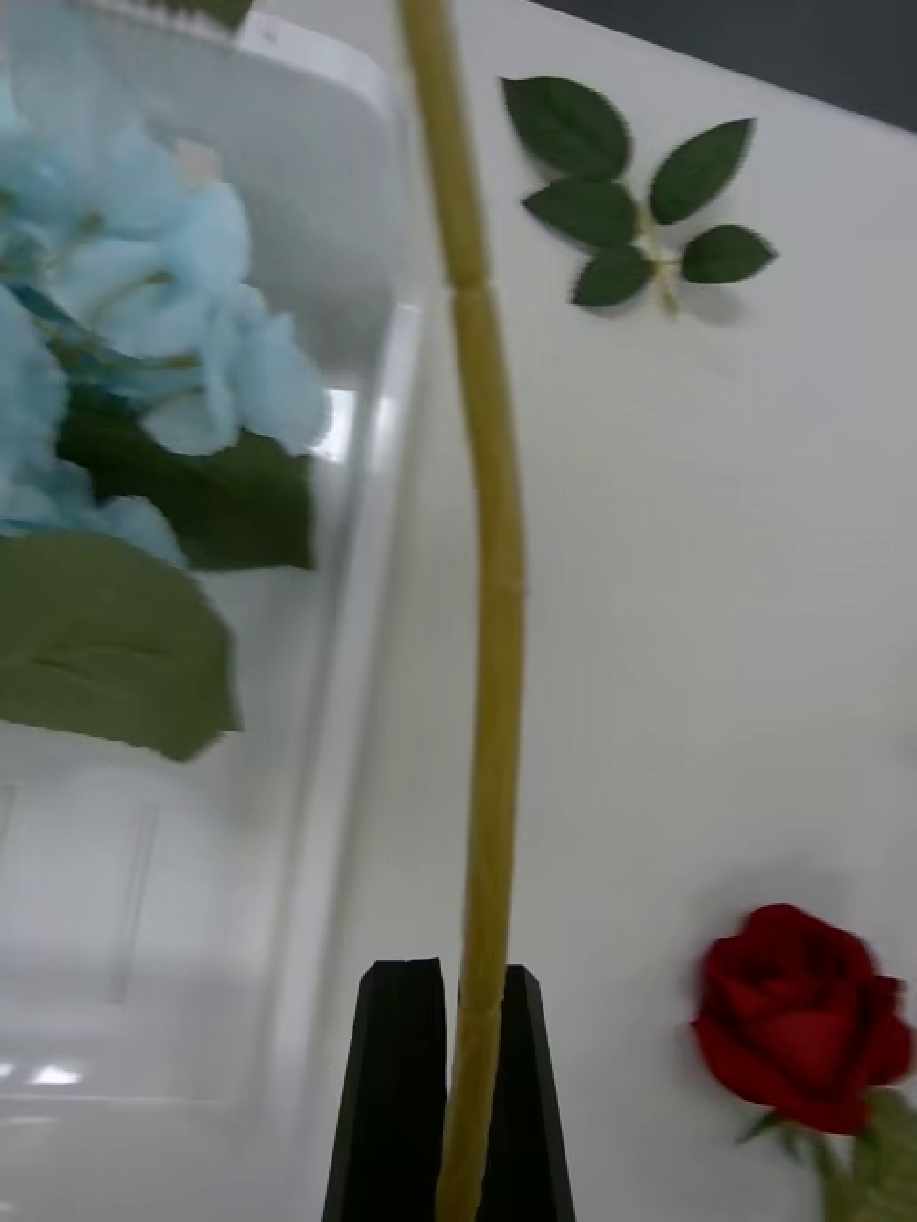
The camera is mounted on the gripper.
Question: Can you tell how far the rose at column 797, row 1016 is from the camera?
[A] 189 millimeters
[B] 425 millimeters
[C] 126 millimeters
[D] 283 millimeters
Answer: D

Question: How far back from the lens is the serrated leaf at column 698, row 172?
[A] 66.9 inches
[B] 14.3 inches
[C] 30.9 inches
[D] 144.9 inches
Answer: B

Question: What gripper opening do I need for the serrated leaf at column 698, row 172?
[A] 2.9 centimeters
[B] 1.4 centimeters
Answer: A

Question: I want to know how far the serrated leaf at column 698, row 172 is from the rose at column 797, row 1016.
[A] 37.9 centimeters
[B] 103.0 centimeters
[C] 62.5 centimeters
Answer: A

